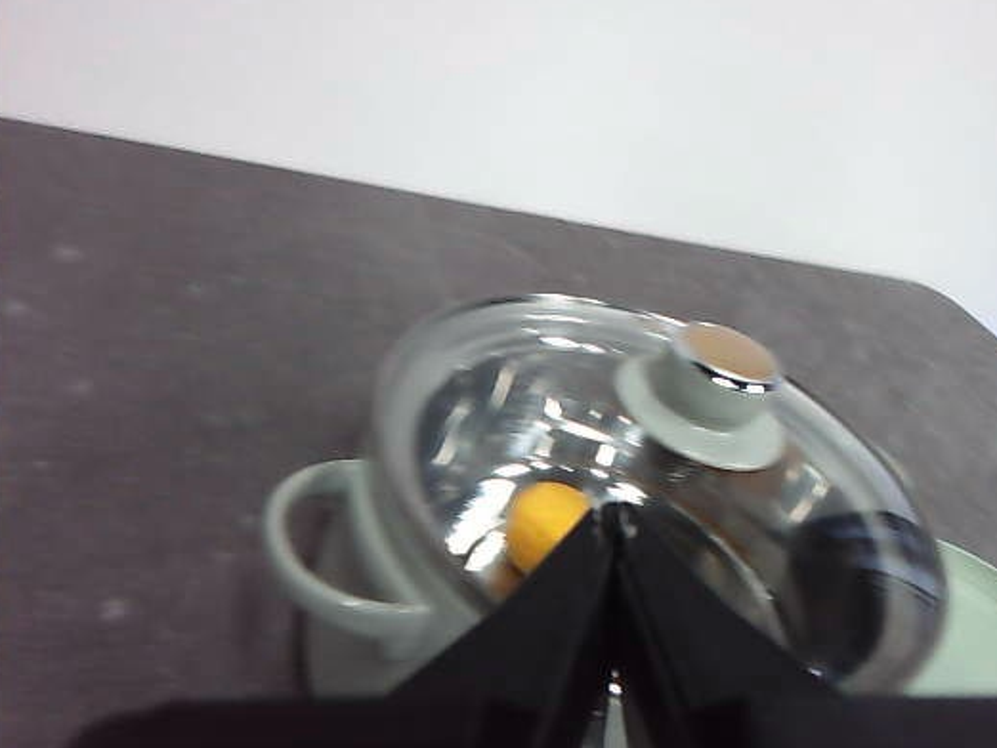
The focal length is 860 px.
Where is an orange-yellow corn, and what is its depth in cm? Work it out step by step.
Pixel: (545, 519)
Edge pixels: (504, 553), (568, 485)
Apparent size = sqrt((568 - 504)^2 + (553 - 485)^2) = 93 px
Real size: about 4.0 cm
Depth = focal length * real size / apparent size = 860 * 4.0 / 93 = 37.0 cm
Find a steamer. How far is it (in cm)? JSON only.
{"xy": [411, 537], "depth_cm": 27.7}
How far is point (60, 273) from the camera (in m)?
0.54
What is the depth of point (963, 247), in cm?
115.8
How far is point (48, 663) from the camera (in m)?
0.34
